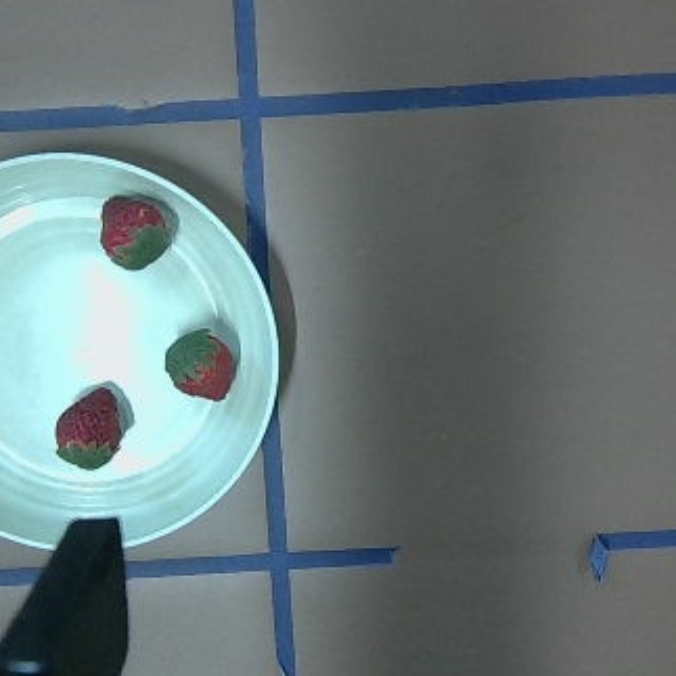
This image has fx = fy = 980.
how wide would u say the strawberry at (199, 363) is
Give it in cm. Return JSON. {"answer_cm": 3.5}
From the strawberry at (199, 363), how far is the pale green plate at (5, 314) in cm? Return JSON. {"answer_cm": 10.3}
